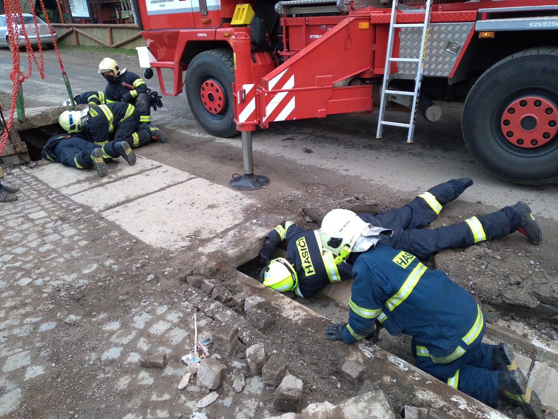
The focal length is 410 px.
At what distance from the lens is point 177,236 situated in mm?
3639

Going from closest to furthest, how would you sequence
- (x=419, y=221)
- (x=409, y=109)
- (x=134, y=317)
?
(x=134, y=317) < (x=419, y=221) < (x=409, y=109)

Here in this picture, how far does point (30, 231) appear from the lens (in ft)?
12.7

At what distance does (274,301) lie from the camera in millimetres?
2820

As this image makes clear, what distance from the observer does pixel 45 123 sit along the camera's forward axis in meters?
5.91

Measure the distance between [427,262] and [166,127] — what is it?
514cm

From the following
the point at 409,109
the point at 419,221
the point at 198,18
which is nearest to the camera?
the point at 419,221

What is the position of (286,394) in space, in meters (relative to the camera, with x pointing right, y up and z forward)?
(0.03, -0.90, 1.98)

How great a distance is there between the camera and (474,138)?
13.4 ft

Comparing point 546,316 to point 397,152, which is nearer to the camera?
point 546,316

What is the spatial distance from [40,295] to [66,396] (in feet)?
3.55

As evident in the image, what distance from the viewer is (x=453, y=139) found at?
18.7 feet

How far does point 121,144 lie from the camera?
16.9 ft

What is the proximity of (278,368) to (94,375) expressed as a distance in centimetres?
106

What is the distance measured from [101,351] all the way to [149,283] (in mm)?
660

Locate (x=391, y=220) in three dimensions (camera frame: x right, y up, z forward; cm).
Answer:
(98, -9, 356)

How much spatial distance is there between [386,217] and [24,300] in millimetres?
2940

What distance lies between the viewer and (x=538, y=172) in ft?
12.7

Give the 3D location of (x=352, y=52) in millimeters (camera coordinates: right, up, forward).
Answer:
(807, 1715, 4434)

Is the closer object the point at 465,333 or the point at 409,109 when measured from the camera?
the point at 465,333

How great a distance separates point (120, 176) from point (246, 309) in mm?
3097

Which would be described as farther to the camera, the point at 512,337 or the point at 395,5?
the point at 395,5

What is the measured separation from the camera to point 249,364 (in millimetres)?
2211
